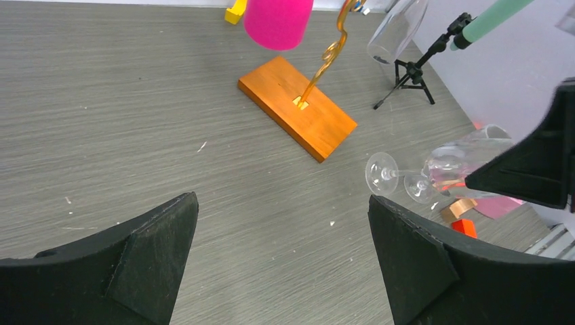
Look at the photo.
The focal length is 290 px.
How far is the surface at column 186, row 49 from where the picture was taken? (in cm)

I'd say 54.4 cm.

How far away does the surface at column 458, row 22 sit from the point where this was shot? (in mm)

It's roughly 526 mm from the lens.

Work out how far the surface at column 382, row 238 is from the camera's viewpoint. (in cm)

About 12.8 cm from the camera.

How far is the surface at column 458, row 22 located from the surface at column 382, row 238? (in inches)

They're about 22.1 in apart.

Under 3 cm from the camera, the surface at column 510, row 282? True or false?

False.

